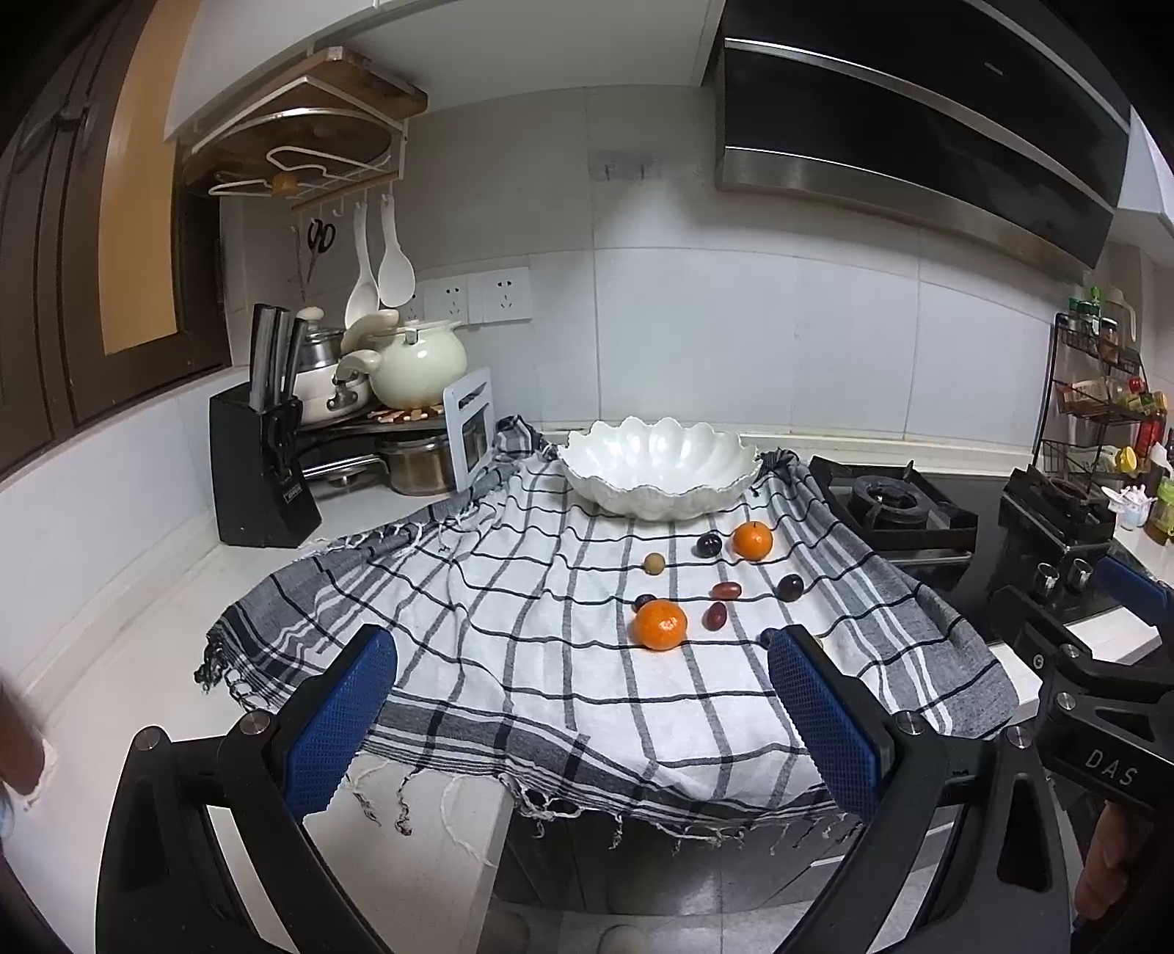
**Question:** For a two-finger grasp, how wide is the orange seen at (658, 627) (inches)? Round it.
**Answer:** 2

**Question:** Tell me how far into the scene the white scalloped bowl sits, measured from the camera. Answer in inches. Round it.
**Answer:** 27

